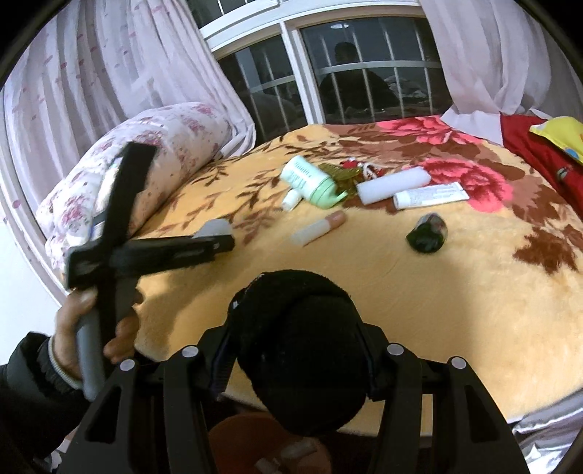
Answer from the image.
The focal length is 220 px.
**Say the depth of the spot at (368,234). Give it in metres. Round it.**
0.23 m

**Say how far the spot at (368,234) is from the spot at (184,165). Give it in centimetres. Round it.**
53 cm

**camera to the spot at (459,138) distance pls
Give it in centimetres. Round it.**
37 cm

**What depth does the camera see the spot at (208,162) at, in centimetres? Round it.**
69 cm

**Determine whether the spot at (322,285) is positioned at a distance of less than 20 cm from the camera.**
Yep

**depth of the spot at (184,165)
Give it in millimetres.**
533 mm

